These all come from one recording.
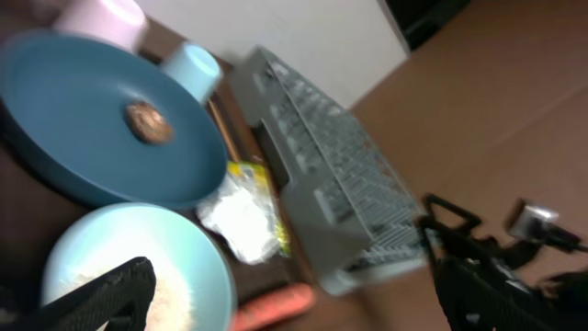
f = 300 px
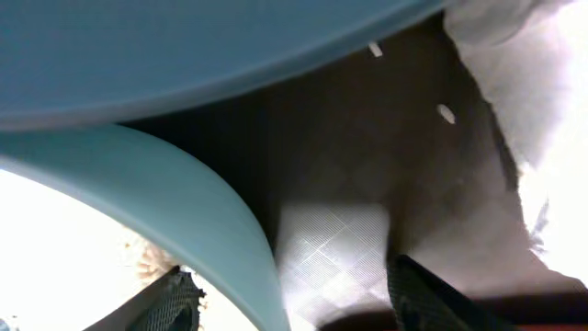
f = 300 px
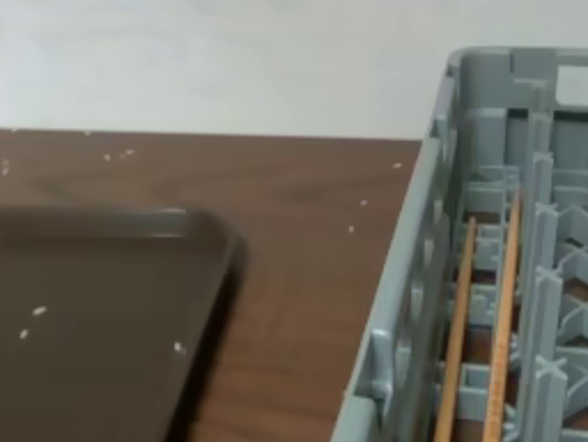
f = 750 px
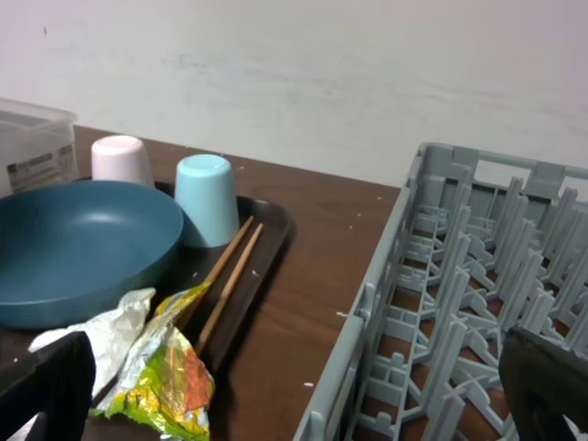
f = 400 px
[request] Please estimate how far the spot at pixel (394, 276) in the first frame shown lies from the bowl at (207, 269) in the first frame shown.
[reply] 19.3 inches
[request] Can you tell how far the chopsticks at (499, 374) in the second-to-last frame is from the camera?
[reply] 13.1 inches
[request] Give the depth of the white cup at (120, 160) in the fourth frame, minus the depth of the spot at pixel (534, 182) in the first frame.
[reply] -13.6 inches
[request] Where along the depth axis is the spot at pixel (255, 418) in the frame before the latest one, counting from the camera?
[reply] 13.8 inches
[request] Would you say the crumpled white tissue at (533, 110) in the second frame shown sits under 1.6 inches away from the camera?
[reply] nope
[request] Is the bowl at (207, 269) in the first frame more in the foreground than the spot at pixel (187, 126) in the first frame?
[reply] yep
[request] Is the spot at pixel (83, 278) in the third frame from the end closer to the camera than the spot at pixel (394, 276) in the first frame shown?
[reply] yep
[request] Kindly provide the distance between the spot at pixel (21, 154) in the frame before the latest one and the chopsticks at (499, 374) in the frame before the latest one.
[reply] 18.1 inches
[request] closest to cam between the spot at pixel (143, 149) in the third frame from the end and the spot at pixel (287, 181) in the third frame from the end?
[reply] the spot at pixel (143, 149) in the third frame from the end
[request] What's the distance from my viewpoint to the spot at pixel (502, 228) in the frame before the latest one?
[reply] 17.8 inches
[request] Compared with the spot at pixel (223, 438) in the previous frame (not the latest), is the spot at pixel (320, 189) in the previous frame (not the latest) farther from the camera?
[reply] yep
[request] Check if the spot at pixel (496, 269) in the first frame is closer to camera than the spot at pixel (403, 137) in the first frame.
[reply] yep
